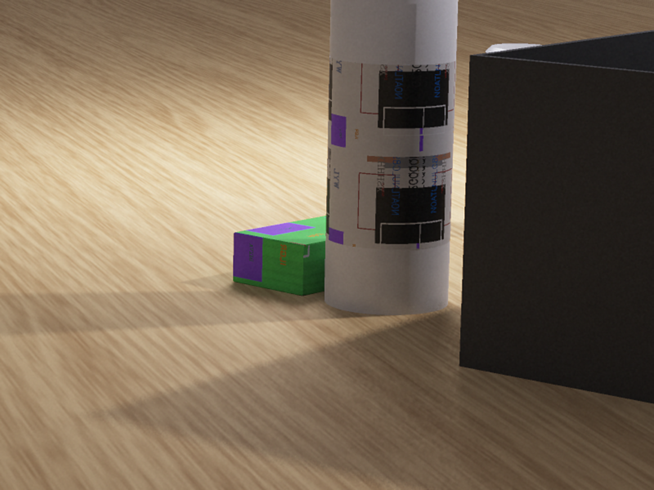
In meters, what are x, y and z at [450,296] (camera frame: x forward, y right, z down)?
(1.407, 0.076, 0.032)

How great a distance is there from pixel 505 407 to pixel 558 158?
0.438 feet

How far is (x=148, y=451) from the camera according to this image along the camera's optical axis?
105.9 cm

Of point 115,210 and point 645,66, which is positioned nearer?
point 645,66

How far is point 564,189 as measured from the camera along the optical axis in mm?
1177

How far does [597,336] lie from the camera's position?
117.8 centimetres

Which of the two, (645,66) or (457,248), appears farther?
(457,248)

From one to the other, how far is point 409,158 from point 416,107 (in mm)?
31

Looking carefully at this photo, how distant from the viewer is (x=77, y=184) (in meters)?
1.79

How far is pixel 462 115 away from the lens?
223.6cm

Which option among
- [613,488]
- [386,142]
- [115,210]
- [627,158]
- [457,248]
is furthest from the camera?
[115,210]

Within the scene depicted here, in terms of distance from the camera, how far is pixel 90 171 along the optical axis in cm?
184.9

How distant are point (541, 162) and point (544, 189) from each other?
14 mm

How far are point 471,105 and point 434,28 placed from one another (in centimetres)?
13.5

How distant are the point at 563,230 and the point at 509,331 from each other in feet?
0.22

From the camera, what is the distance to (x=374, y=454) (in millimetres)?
1061

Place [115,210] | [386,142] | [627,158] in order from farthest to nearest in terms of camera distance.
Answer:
[115,210] → [386,142] → [627,158]

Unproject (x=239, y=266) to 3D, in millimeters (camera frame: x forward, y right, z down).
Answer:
(1430, -55, 14)

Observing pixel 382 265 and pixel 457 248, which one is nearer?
pixel 382 265

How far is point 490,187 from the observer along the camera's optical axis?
120.4cm

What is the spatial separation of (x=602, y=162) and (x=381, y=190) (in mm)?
208

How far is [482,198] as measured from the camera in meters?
1.21

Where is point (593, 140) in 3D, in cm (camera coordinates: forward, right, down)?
(116.2, 13.7, -5.4)
